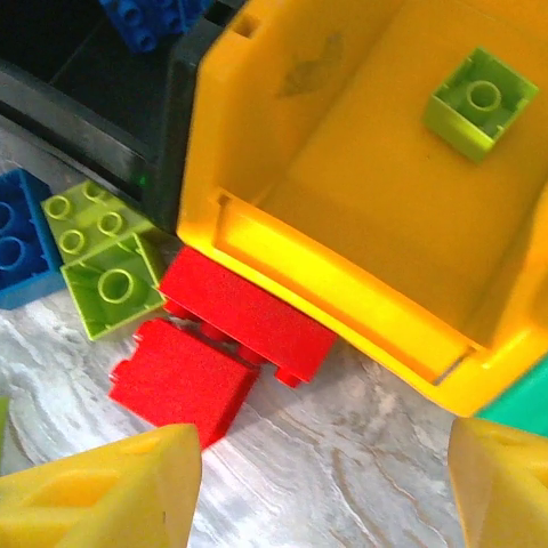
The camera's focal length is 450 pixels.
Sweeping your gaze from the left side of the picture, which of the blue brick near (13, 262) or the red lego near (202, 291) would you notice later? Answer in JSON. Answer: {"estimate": "the red lego"}
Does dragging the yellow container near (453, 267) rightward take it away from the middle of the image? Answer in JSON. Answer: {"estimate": "yes"}
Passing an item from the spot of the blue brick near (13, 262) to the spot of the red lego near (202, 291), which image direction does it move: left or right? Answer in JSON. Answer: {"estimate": "right"}
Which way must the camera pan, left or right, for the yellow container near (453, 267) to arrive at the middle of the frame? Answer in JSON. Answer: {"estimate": "right"}
